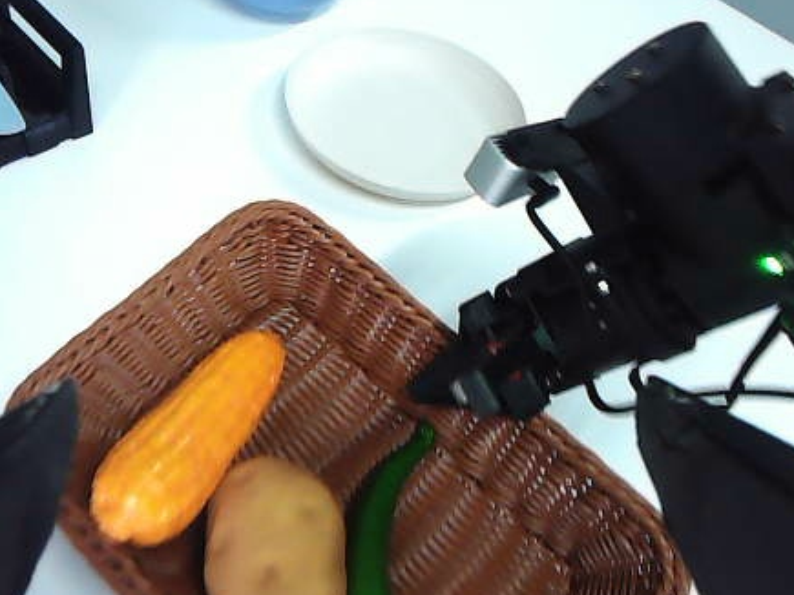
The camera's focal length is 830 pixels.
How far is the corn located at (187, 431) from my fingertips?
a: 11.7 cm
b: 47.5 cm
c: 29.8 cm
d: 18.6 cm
c: 29.8 cm
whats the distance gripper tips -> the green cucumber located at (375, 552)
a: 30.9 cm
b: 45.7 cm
a: 30.9 cm
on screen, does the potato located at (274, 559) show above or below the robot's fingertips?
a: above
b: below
b: below
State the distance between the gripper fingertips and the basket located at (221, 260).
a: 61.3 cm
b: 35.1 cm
b: 35.1 cm
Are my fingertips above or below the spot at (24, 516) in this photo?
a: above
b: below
a: above
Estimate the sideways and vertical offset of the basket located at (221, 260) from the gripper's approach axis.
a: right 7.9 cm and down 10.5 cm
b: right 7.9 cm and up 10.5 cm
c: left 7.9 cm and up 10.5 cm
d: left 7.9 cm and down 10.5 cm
d: left 7.9 cm and down 10.5 cm
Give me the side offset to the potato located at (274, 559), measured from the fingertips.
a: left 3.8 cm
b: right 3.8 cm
a: left 3.8 cm
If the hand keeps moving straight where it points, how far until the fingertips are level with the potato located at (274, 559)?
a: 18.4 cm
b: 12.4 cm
a: 18.4 cm
